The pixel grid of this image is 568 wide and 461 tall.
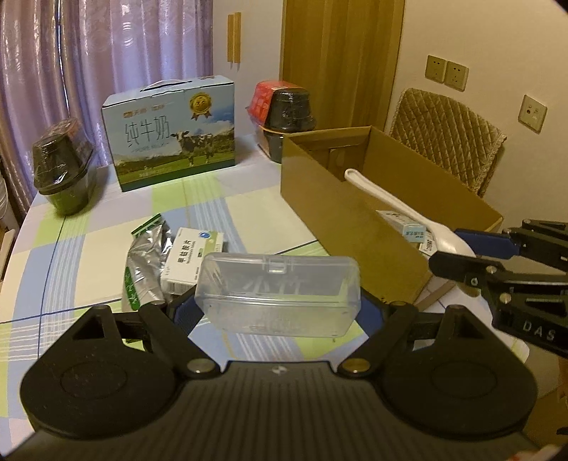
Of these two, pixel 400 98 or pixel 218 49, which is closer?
pixel 400 98

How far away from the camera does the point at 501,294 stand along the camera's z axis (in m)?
0.102

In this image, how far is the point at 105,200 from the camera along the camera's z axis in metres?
0.494

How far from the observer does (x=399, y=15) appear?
685 millimetres

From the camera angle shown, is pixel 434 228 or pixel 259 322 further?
pixel 434 228

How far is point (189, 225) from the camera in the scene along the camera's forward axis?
17.86 inches

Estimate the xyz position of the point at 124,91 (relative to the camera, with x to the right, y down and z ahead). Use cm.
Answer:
(-83.9, -72.6, 111.5)

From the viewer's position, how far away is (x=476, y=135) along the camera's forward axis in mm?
613

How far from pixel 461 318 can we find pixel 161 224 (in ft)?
1.296

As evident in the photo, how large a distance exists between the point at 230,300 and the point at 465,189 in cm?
41.8

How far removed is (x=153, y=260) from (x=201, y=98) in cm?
33.6

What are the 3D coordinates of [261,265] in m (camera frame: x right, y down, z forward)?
(-0.009, 0.019, 0.130)

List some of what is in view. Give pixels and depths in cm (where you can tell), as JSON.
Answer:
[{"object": "checked tablecloth", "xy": [89, 245], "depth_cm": 39.6}, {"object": "clear plastic case", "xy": [277, 293]}, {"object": "blue milk carton case", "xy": [170, 133], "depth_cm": 49.2}, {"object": "padded chair", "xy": [447, 138], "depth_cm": 71.4}, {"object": "silver foil pouch", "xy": [144, 266], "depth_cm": 32.0}, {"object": "open cardboard box", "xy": [341, 220], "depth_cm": 35.5}]

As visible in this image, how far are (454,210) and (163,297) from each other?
471 mm

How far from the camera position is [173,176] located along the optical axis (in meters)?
0.557

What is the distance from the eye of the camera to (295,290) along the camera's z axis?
0.398 ft

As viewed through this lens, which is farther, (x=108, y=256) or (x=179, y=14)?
(x=179, y=14)

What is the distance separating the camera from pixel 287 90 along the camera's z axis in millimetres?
537
